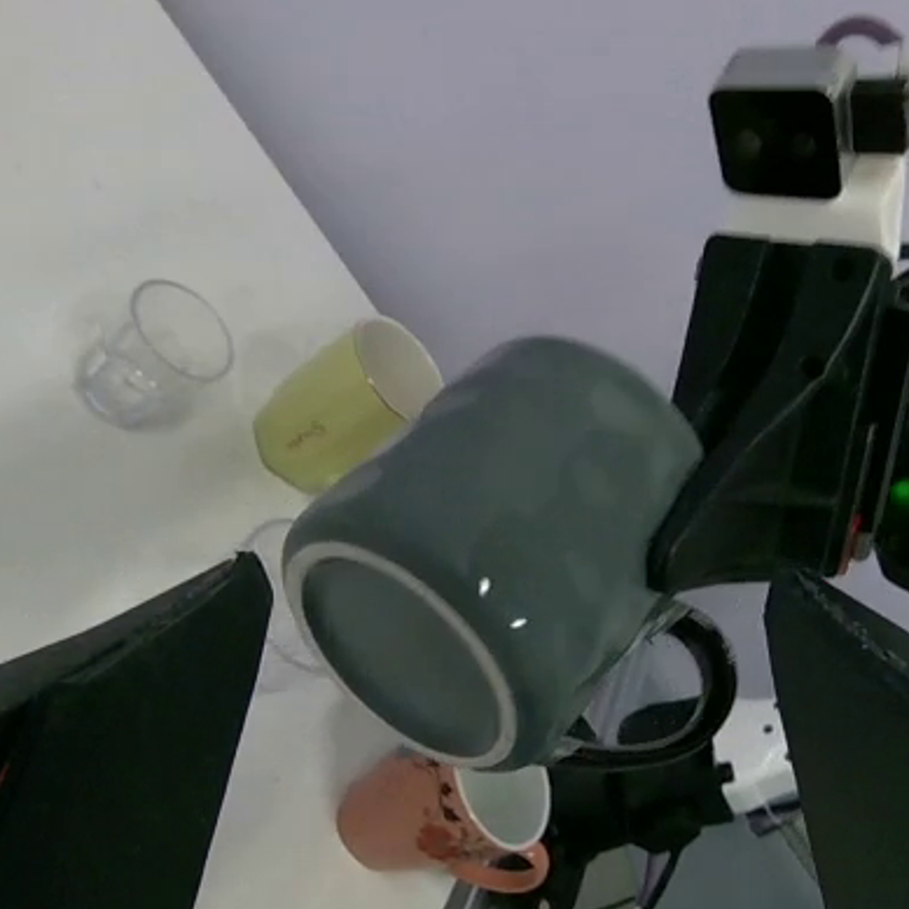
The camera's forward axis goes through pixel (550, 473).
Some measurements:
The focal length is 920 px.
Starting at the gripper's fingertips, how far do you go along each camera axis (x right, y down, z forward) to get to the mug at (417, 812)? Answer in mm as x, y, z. (-64, 161, 332)
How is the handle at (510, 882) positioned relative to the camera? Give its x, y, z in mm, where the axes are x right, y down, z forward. (-24, 242, 538)
